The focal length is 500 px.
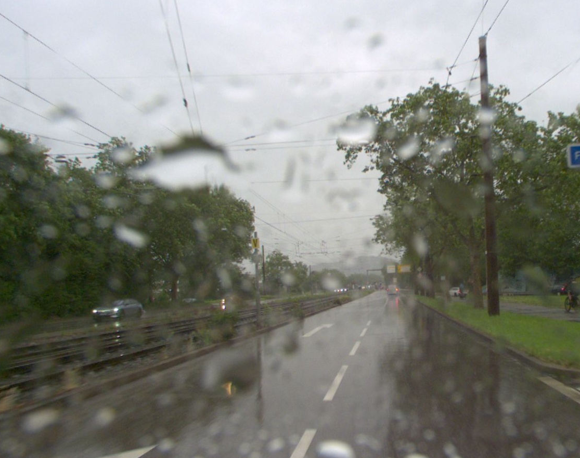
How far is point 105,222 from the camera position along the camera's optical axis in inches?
2017

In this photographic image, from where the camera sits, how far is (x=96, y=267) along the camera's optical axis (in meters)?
47.2

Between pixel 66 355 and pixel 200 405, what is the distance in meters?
8.16

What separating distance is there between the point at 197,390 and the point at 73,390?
1658 mm

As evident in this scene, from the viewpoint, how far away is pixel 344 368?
918 cm

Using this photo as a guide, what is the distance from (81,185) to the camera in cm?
5645

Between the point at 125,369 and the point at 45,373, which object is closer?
the point at 125,369

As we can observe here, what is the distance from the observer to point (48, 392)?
7920 millimetres

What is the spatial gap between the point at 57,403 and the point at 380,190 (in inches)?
1055

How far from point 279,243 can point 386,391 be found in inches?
498

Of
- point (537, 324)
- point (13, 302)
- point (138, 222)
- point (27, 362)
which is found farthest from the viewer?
point (138, 222)

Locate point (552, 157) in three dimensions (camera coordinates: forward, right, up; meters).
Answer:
(11.36, 6.27, 1.70)

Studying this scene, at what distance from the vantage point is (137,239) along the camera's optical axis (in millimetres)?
55143

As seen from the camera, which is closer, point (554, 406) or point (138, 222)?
point (554, 406)

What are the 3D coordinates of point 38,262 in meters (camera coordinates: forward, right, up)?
(42.21, -18.75, -2.79)

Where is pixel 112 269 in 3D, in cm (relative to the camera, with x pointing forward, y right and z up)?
(5041, -1601, -399)

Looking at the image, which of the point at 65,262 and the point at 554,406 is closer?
the point at 554,406

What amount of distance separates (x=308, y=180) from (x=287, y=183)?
208 centimetres

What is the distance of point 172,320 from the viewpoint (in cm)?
2756

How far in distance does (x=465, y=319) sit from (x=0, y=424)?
15.3 metres

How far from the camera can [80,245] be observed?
48998 millimetres

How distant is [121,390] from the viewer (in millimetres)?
8282

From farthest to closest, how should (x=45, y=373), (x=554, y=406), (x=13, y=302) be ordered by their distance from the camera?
(x=13, y=302)
(x=45, y=373)
(x=554, y=406)
